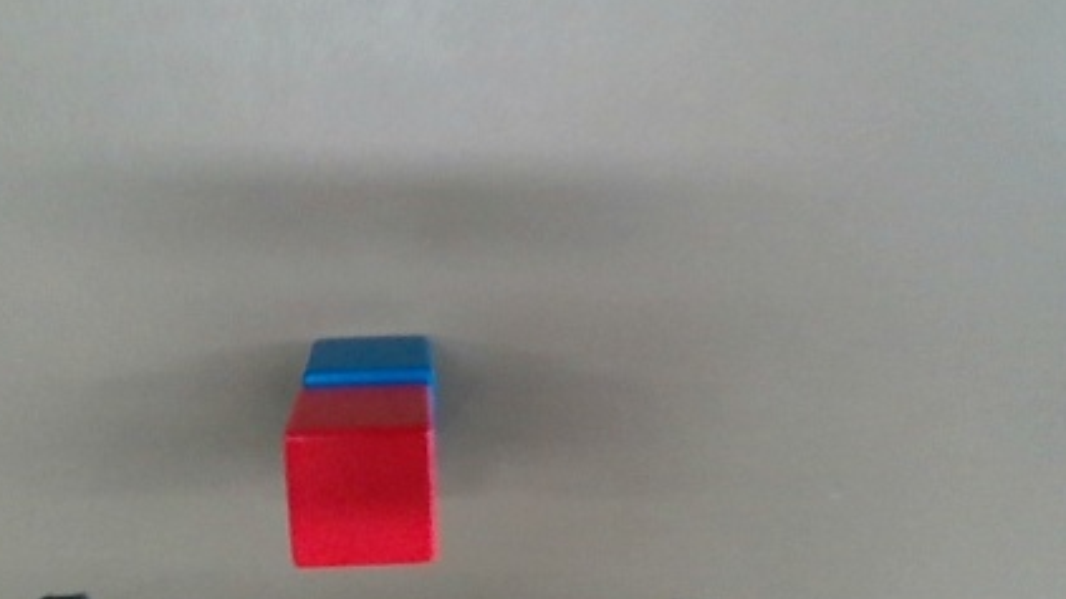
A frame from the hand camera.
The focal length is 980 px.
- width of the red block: 2 in
